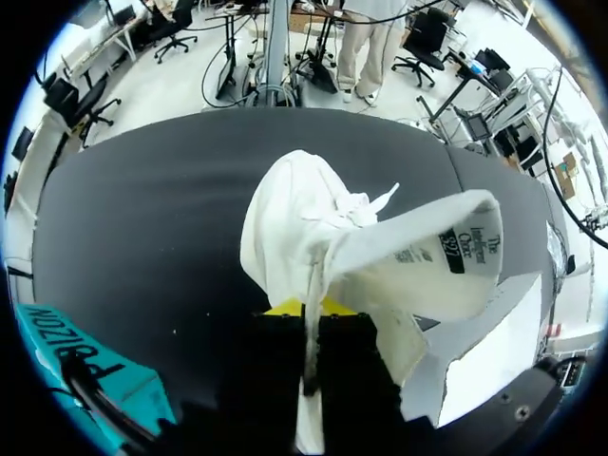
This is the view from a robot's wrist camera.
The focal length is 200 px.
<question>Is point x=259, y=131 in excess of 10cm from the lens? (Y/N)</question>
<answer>Y</answer>
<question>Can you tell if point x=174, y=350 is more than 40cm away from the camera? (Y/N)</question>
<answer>N</answer>
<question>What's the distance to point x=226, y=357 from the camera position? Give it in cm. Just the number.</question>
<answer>18.9</answer>
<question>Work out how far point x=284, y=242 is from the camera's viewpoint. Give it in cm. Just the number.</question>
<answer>13.0</answer>
